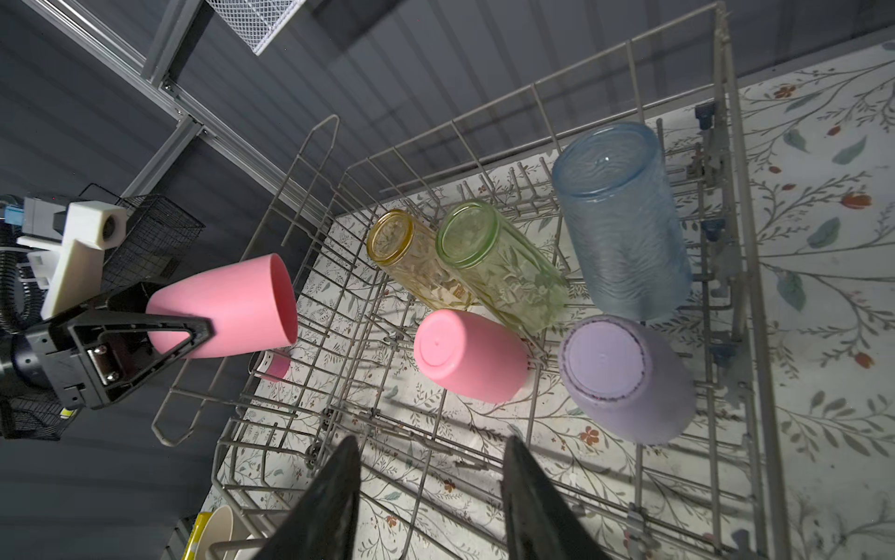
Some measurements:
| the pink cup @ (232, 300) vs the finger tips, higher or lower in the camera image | Higher |
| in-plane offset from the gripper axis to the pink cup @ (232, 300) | Left: 16.2cm, then down: 5.0cm |
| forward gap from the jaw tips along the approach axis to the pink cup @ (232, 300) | 16.4cm |
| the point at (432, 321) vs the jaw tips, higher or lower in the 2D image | Higher |
